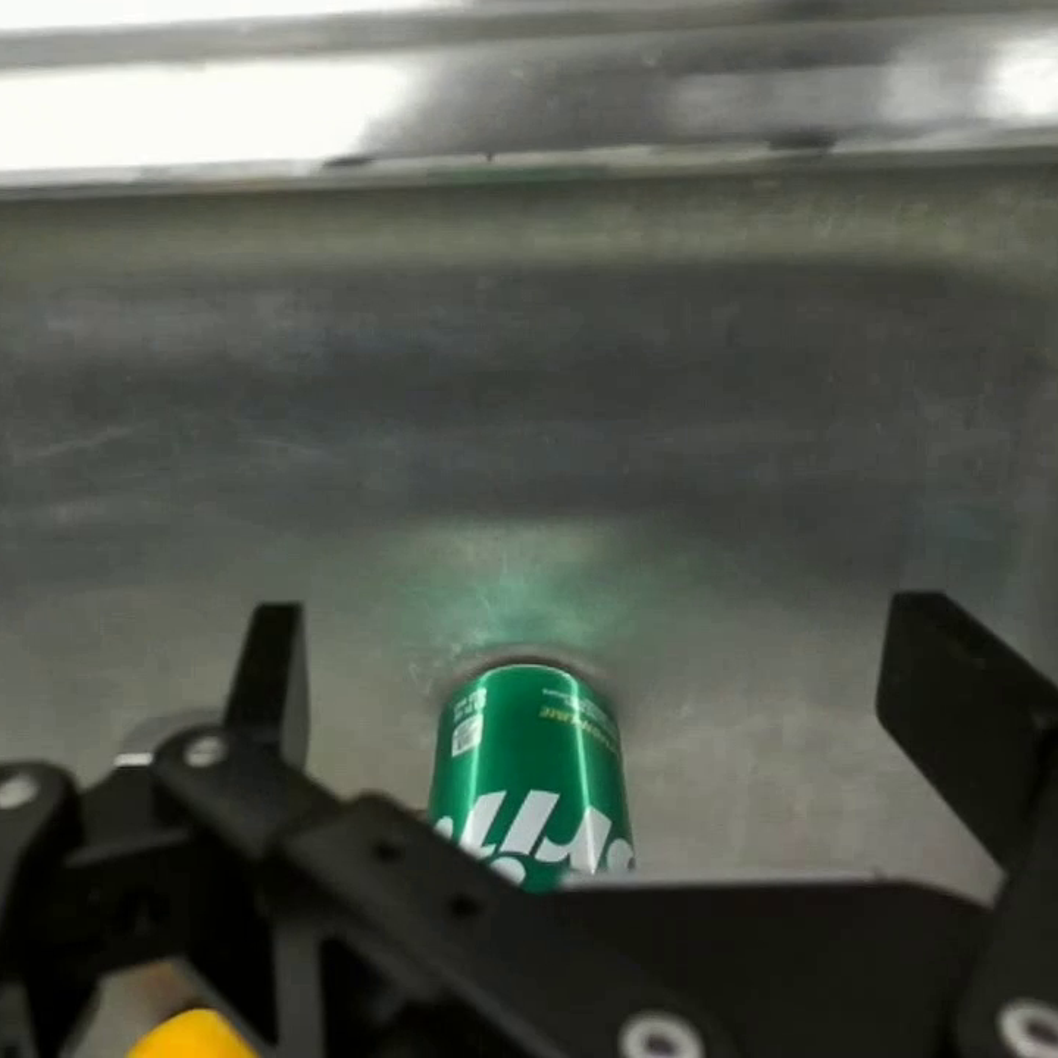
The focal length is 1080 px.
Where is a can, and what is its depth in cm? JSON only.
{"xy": [537, 781], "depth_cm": 26.2}
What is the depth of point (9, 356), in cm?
28.3
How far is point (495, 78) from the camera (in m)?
0.160
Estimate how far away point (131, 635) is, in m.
0.322
